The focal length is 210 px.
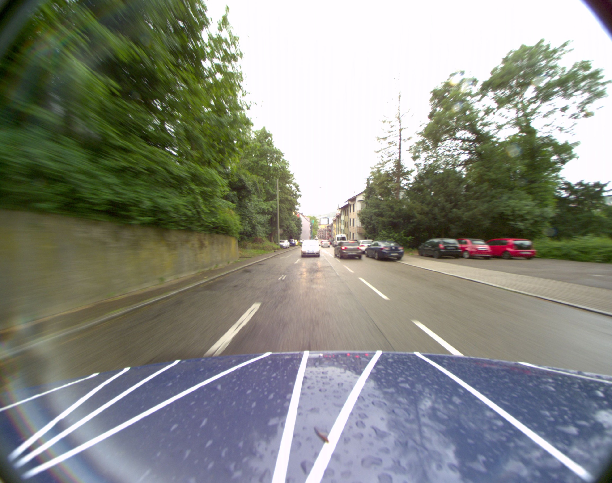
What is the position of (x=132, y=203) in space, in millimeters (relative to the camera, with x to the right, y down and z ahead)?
(-4783, -1112, 5883)

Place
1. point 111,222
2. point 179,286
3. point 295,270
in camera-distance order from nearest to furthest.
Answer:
point 111,222
point 179,286
point 295,270

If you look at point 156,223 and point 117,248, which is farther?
point 156,223

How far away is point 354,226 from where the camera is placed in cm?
3999

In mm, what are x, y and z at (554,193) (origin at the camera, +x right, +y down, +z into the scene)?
(26673, -5441, 23157)

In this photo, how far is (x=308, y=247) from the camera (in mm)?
19030

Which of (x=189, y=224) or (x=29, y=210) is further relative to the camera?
(x=189, y=224)

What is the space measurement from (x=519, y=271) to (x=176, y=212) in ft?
48.9

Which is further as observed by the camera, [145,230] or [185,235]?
[185,235]

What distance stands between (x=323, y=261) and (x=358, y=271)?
503cm

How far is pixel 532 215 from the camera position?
64.1 ft

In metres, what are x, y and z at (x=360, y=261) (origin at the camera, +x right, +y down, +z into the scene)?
(3.87, 1.26, 15.51)

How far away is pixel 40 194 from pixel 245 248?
18.6m

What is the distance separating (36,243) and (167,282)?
155 inches

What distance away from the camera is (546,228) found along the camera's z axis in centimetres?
2055

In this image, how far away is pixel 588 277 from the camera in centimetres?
841

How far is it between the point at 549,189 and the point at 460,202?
10.6m

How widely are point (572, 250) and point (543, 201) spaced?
28.2 ft

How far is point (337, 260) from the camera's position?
53.7 ft

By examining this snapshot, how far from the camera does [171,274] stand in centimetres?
820

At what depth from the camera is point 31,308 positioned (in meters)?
4.18

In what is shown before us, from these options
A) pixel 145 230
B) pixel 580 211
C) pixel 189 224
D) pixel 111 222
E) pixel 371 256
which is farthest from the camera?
pixel 580 211

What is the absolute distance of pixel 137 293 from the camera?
261 inches
